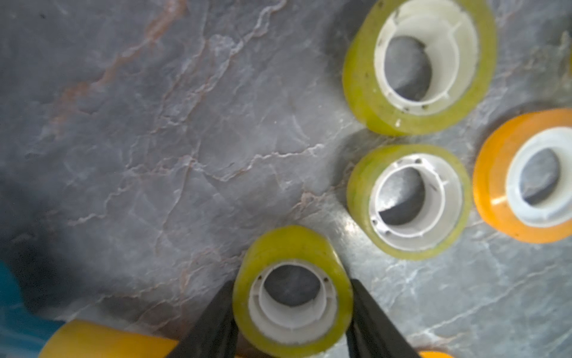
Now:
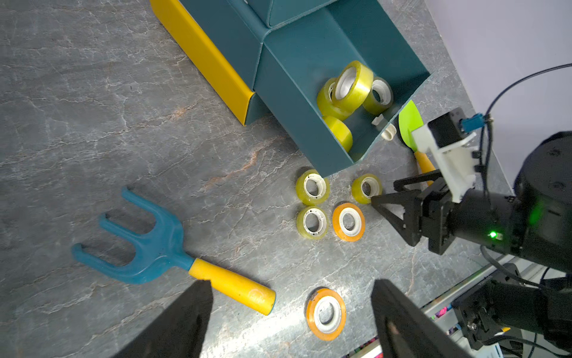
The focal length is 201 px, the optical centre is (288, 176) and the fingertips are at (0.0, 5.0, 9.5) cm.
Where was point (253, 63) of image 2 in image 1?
out of view
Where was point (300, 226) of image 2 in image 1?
[359, 215]
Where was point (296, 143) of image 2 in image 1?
out of view
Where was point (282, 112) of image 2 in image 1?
out of view
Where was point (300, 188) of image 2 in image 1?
[361, 80]
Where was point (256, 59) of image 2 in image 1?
out of view
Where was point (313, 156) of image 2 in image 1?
out of view
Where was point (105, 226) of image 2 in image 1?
out of view
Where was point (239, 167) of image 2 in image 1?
[136, 34]
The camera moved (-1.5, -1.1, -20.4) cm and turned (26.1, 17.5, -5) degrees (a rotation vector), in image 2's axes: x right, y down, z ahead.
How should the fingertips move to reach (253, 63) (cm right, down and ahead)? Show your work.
Same point in image 1: out of view, so can't triangulate
Depth: about 19.1 cm
Right of the camera: about -3.4 cm
Down from the camera: about -10.0 cm
From the fingertips = (right, down, depth) - fingertips = (-3.4, -10.0, 19.1) - (0.0, 5.0, 9.5) = (-3.4, -15.0, 9.6) cm
If I closed now, would that point be between the fingertips? no
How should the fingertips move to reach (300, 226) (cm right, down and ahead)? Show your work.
Same point in image 1: (359, 215)
Lens distortion: small
Without the rotation = (359, 215) rotated by (-26.1, -17.5, 5) degrees = (293, 327)
Shift in y = 327 - 226 = 101 px
Pixels from centre = 327 - 176 = 151 px
Depth = (focal length * move down - pixels from centre * move ahead) / shift = (201 * (-1.1) - 151 * (-20.4)) / 101 = (-221.1 - (-3080.4)) / 101 = 2859.3 / 101 = 28.3 cm
Right of the camera: about 1.7 cm
Down from the camera: about 6.6 cm
From the fingertips = (right, down, depth) - fingertips = (1.7, 6.6, 28.3) - (0.0, 5.0, 9.5) = (1.7, 1.6, 18.8) cm
If I closed now, would that point be between the fingertips? no
